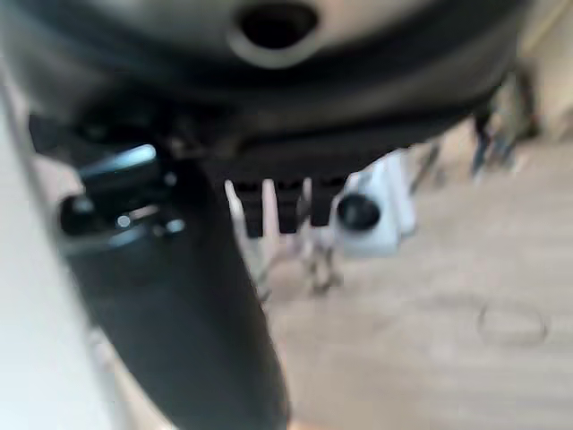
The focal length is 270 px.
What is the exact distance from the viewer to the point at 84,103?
0.049 m

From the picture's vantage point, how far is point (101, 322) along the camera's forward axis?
63mm

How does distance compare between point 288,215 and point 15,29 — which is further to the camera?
point 288,215

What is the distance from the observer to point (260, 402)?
0.278 feet

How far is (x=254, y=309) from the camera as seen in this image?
0.256 feet

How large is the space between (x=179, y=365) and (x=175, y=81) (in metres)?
0.065

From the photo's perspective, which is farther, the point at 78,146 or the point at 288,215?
the point at 288,215

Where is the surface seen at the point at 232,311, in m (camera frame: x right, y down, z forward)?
(-0.014, 0.022, 0.070)

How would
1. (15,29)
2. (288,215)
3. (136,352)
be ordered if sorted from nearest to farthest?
(15,29)
(136,352)
(288,215)

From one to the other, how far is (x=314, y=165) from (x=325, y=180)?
1.69 inches

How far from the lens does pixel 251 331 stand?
0.076 meters

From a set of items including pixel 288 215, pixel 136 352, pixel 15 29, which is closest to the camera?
pixel 15 29

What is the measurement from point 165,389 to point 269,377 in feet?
0.101

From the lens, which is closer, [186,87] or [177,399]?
[186,87]

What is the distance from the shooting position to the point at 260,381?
8.2 centimetres

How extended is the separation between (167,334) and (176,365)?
0.039 ft

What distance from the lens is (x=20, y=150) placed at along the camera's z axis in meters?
0.276

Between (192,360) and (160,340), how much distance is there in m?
0.010

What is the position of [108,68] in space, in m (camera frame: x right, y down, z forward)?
(-0.030, -0.027, 0.046)

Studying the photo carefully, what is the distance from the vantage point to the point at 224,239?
0.067 meters

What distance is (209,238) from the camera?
0.202 feet

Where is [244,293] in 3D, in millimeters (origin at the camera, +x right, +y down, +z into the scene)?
(-11, 19, 74)
